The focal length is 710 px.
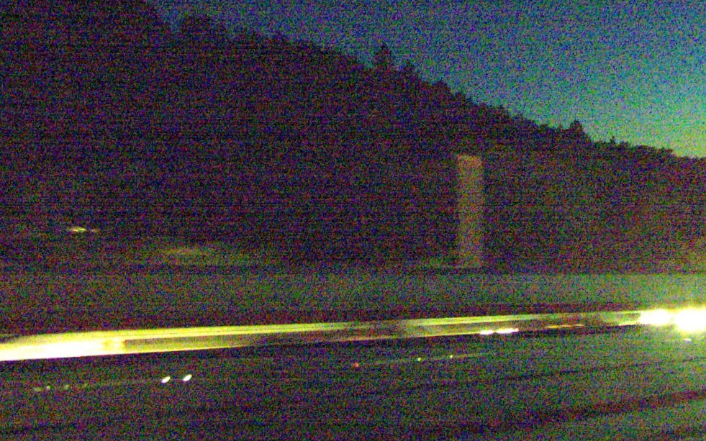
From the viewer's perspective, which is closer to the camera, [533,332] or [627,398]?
[533,332]

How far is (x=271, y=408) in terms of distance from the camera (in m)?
2.59

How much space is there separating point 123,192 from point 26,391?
8012 centimetres

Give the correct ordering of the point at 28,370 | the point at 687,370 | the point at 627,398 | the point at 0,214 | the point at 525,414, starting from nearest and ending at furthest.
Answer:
the point at 28,370, the point at 525,414, the point at 627,398, the point at 687,370, the point at 0,214

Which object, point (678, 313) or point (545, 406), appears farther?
point (678, 313)

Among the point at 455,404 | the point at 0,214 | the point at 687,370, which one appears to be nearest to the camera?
the point at 455,404

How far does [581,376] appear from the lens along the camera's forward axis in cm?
368

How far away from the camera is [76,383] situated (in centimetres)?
215

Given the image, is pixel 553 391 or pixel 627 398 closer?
pixel 553 391

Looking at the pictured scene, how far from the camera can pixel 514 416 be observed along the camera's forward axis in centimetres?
337

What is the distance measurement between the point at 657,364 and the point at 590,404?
0.53m

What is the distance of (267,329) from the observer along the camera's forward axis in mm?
3159

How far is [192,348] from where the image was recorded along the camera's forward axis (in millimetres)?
3128

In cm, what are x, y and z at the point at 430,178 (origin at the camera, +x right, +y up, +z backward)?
(664, 346, -6292)

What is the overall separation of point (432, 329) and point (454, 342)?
0.70 m

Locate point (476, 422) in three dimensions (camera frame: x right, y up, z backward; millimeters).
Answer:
(560, -889, -3255)

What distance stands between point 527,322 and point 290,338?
136 cm

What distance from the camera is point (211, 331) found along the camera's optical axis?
3.06 metres

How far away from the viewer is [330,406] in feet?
9.06

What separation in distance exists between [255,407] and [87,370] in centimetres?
63

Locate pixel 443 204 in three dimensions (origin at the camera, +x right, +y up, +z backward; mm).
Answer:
(8182, 1327, -65901)

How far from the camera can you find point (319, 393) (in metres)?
2.72

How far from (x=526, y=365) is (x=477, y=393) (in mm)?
332
